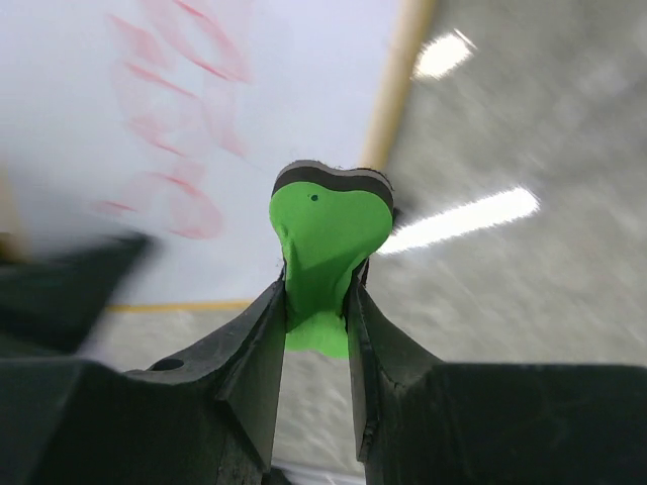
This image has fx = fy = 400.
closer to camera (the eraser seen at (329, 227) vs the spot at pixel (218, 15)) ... The eraser seen at (329, 227)
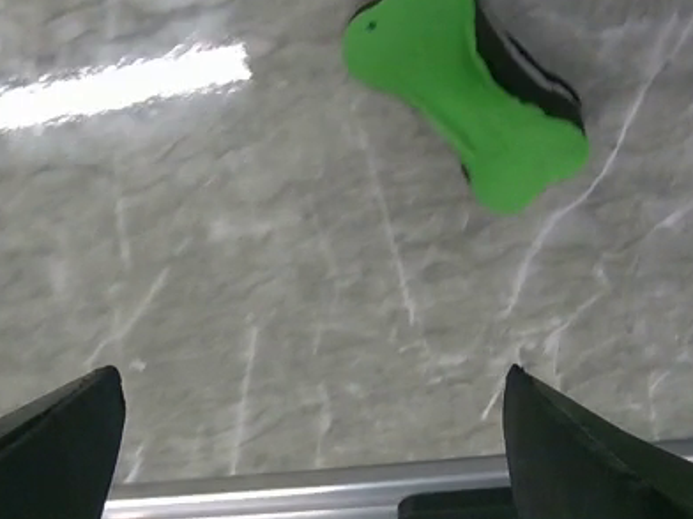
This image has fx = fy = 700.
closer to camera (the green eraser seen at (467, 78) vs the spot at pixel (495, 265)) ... The green eraser seen at (467, 78)
